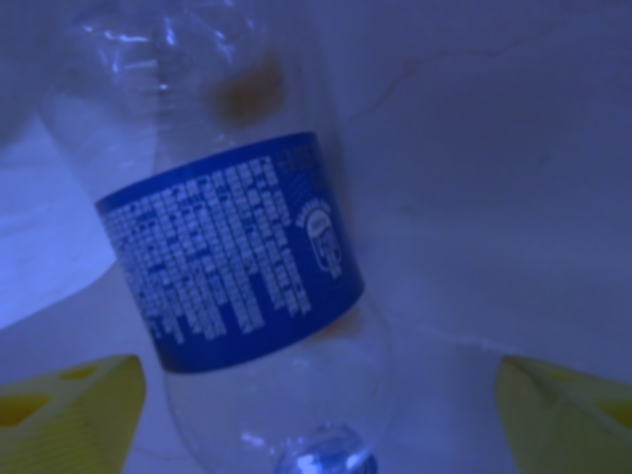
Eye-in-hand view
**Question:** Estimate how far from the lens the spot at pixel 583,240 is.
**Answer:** 0.099 meters.

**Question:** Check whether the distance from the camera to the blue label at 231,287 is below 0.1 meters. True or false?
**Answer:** True.

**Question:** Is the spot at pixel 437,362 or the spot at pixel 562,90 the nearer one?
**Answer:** The spot at pixel 562,90.

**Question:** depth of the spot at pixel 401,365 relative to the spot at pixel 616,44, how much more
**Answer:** 0.043 meters.

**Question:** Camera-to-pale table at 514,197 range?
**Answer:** 0.102 meters.

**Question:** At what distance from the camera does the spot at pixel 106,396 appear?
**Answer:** 0.079 meters.

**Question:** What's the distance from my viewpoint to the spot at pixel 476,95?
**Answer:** 0.100 meters.

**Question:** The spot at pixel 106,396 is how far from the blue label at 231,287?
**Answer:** 0.035 meters.

